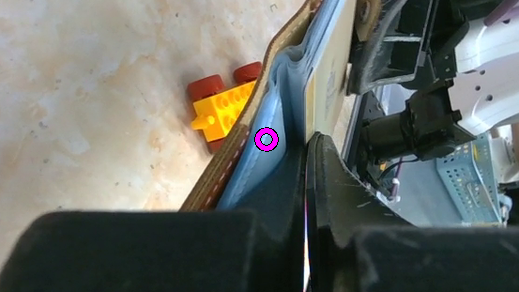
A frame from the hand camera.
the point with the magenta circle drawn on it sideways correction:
0.5 inches left
